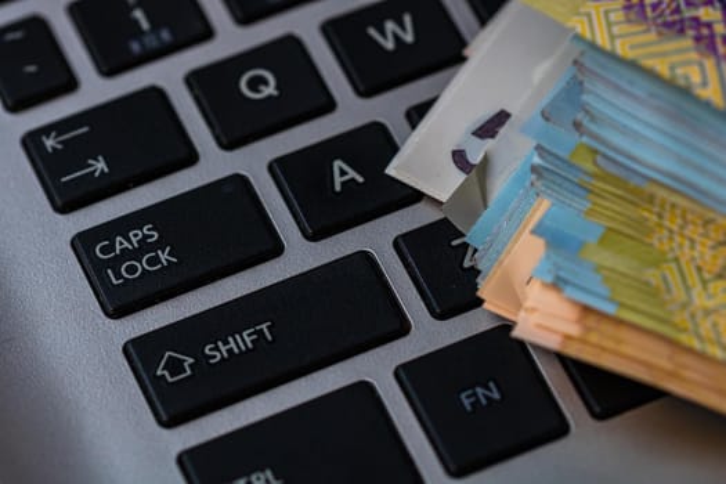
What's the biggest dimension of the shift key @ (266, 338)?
3.1 cm
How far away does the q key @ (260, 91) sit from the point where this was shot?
27.7 cm
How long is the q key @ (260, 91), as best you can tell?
1.6 cm
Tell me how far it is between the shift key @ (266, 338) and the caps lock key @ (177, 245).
1.7 cm
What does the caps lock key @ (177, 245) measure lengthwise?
2.3 cm
